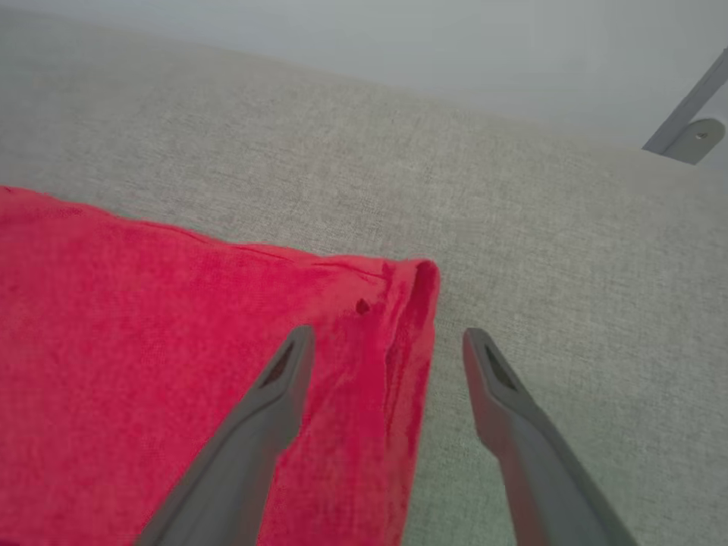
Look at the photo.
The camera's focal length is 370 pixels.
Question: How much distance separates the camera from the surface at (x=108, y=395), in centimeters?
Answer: 14.6

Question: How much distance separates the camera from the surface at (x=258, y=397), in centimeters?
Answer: 8.1

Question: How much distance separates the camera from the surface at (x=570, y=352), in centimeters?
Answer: 15.8

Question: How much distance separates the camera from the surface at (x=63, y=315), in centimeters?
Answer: 16.2

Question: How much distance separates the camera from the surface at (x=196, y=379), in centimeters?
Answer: 14.8

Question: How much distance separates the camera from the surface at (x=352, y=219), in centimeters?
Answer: 19.5

